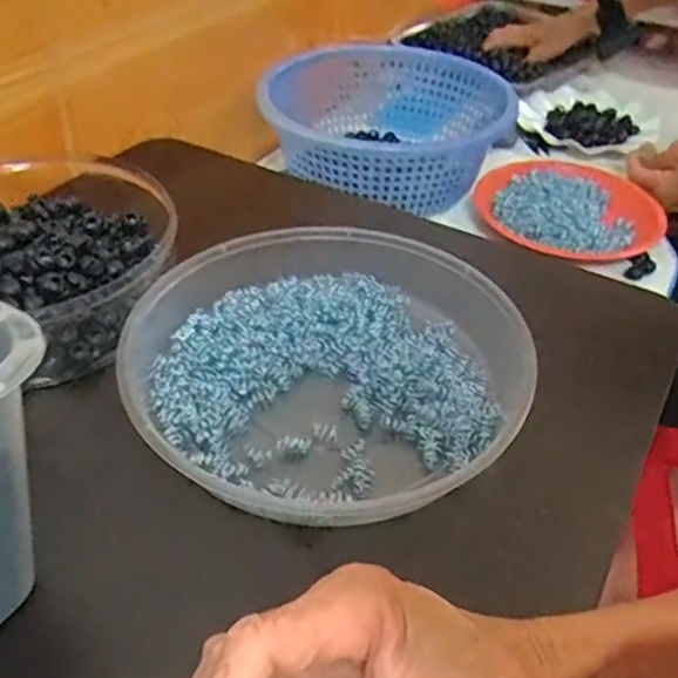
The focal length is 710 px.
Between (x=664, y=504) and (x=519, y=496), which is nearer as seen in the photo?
(x=519, y=496)

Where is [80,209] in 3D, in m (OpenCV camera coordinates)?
(-0.197, -0.099, 0.544)

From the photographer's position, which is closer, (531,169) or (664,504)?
(531,169)

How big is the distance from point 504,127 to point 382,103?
0.165m

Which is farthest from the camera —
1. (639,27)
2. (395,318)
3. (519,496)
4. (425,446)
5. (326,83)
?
(639,27)

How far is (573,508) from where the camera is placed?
0.558 metres

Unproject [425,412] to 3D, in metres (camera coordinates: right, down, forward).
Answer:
(0.049, 0.042, 0.407)

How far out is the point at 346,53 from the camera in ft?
2.991

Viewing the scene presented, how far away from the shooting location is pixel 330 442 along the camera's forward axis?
0.400 meters

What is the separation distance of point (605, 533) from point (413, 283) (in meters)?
0.255

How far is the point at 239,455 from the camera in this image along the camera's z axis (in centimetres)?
38.2

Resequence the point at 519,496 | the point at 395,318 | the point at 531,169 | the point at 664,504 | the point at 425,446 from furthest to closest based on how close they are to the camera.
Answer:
the point at 664,504 → the point at 531,169 → the point at 519,496 → the point at 395,318 → the point at 425,446

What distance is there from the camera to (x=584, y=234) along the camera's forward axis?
72.9 centimetres

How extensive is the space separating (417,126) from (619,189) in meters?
0.270

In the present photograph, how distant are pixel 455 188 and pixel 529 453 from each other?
34.0cm

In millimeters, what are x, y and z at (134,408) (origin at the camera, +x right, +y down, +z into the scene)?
(-105, 36, 367)

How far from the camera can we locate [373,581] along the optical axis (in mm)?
243

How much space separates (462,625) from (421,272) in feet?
0.929

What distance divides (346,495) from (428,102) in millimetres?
682

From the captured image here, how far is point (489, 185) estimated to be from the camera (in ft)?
2.675

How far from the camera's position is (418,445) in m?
0.396

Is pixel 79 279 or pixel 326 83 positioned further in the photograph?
pixel 326 83

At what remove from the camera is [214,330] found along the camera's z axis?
0.457 m
